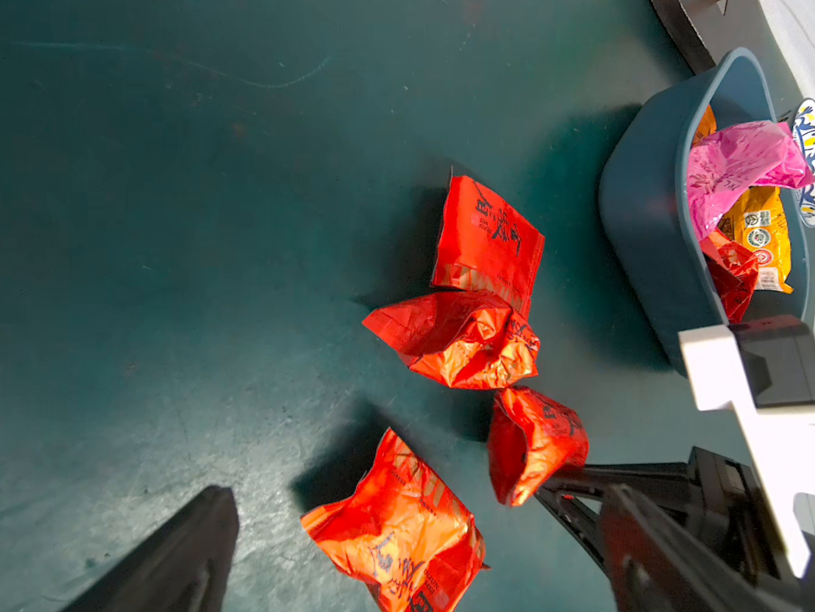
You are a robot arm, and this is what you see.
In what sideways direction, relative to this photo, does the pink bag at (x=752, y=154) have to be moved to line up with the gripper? left
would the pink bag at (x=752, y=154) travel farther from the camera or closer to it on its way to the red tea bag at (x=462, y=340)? closer
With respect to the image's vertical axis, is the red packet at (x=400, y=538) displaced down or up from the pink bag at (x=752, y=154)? down
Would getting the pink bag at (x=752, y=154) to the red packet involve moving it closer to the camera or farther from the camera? closer
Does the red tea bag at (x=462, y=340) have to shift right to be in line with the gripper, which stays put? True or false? false
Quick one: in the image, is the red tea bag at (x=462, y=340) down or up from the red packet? up
